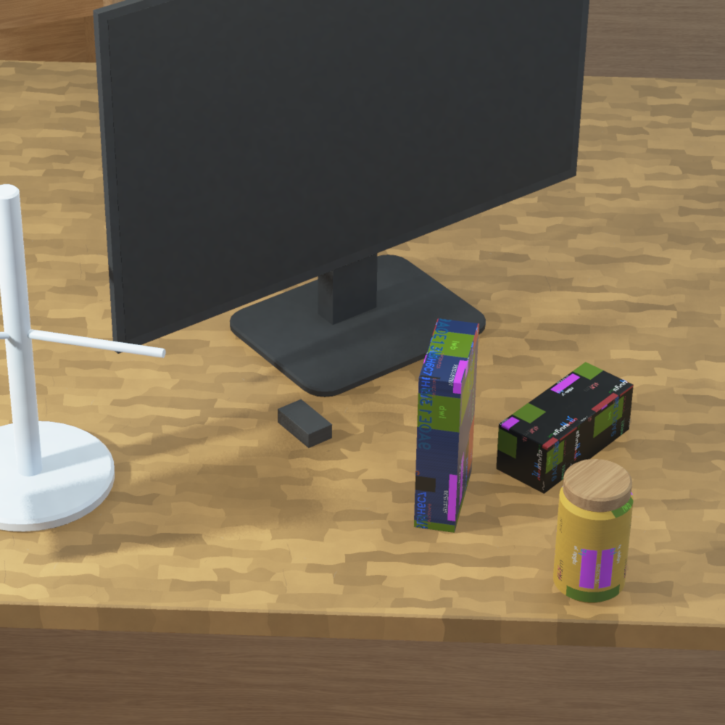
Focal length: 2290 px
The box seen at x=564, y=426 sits 2.08 m from the camera.
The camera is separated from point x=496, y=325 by 2.31 m.
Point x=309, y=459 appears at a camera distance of 2.13 m.
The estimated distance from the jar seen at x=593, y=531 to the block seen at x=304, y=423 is 0.35 m.
